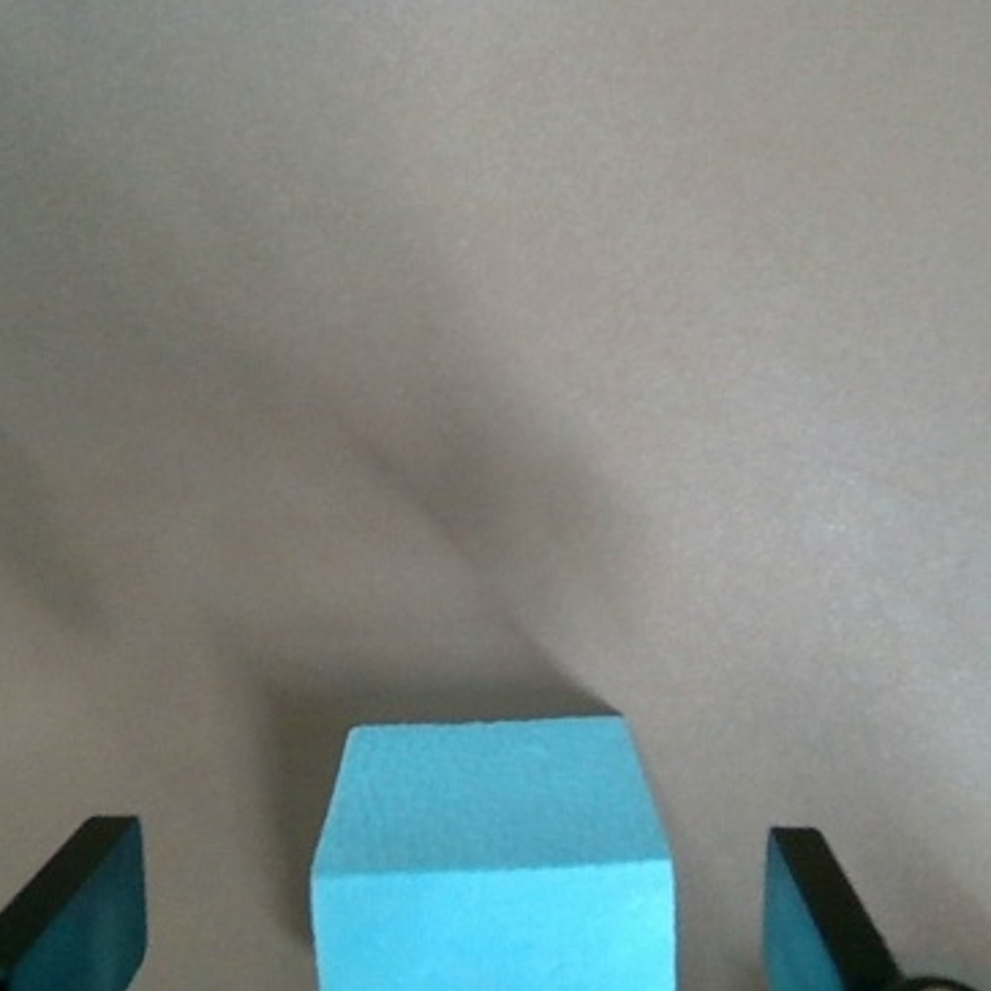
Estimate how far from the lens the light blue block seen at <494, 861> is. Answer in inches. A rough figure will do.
6 inches
